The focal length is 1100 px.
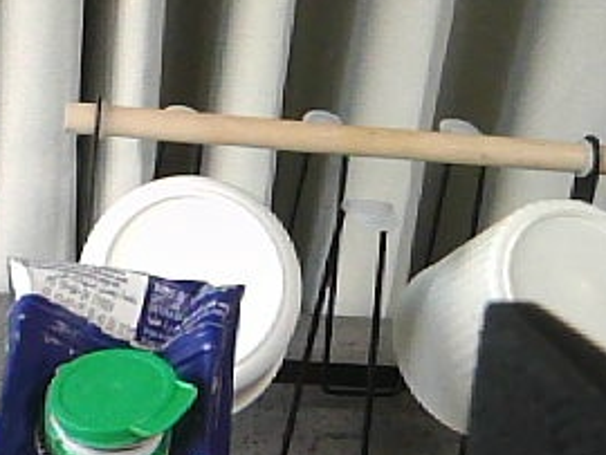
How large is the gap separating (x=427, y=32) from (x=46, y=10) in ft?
0.678

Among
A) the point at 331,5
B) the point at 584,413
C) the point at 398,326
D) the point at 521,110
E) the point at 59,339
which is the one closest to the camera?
the point at 584,413

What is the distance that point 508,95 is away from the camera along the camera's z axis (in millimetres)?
669

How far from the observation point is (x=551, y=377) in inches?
3.85

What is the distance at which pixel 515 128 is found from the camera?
0.667 metres

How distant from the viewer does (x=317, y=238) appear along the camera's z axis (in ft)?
2.183

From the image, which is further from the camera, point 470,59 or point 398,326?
point 470,59

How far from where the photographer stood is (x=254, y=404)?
0.586 m

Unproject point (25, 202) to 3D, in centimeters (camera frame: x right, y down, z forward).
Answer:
(-16.0, -1.3, 62.5)

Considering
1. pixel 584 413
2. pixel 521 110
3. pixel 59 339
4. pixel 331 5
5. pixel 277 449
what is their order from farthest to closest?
pixel 521 110
pixel 331 5
pixel 277 449
pixel 59 339
pixel 584 413

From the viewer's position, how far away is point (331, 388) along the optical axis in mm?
609

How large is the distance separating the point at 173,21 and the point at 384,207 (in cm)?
20.2

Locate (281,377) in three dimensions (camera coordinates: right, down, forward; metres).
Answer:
(-0.012, 0.080, 0.607)

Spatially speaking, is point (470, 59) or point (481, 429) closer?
point (481, 429)

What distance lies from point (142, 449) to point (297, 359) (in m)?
0.372

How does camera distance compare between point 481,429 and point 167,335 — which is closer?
point 481,429

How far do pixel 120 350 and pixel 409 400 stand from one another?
0.362m

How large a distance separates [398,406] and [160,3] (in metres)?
0.248

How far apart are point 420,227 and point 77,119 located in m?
0.266

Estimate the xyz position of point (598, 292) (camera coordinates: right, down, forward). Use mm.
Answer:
(113, 24, 445)

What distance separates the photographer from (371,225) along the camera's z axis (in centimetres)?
44.4

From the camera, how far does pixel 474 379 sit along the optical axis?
11.3cm

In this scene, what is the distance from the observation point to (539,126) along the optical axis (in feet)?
2.148
